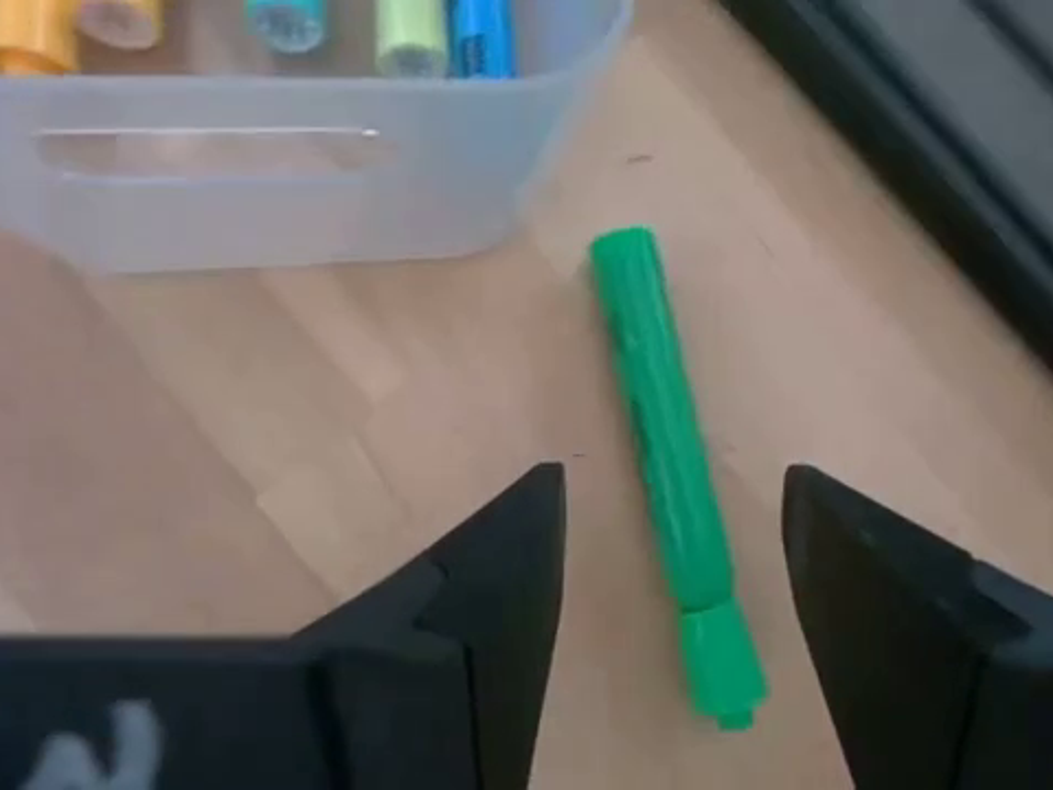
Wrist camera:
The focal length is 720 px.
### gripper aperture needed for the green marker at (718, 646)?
0.6 inches

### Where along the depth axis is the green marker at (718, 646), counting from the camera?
6.4 inches

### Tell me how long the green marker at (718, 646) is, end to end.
4.9 inches

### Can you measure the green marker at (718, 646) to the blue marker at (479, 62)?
6.1 inches

